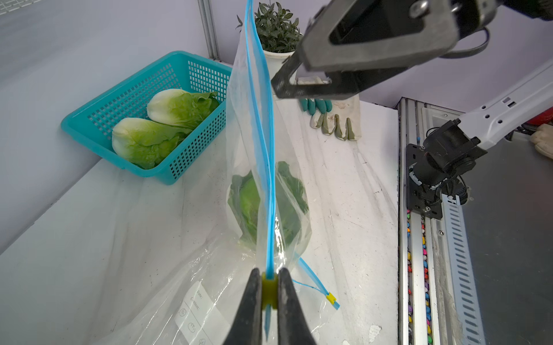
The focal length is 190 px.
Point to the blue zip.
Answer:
(271,155)

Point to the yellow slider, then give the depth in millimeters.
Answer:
(269, 289), 82 millimeters

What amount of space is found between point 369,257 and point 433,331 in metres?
0.136

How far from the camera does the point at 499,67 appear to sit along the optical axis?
534 mm

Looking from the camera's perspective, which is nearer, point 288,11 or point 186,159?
point 186,159

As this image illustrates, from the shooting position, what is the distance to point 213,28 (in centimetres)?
71.2

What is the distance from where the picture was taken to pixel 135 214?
0.410 m

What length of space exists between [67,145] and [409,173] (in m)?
0.802

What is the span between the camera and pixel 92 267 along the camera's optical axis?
35.4 cm

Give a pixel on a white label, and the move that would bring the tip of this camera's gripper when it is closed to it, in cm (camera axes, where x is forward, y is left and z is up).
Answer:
[194, 310], offset (23.1, 13.1, -17.2)

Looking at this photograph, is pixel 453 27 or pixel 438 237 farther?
pixel 438 237

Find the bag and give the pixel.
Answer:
[239, 125]

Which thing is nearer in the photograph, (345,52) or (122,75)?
(345,52)

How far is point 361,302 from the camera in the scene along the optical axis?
0.345 m

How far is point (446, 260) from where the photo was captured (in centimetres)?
39.0

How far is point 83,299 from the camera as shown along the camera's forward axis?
0.327 metres

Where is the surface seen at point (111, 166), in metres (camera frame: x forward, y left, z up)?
(0.469, 0.390, 0.008)

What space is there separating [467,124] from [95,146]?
70.8cm

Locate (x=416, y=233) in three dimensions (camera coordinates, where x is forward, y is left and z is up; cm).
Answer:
(41.9, -31.2, -13.0)

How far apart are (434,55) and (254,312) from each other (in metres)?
0.155

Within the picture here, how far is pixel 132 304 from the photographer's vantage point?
1.074 ft
